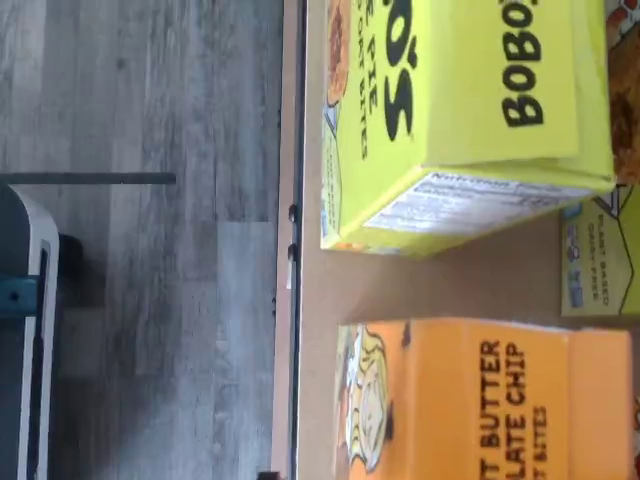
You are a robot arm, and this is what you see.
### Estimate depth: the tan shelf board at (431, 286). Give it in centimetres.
Its depth is about 28.6 centimetres.

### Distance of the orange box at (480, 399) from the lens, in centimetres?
Depth: 12.9 centimetres.

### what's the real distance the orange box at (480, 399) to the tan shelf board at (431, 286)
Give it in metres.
About 0.158 metres, straight-line.

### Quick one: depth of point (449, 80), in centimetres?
13.6 centimetres, roughly.

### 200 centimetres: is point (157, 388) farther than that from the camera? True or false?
false

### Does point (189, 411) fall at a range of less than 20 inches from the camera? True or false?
false

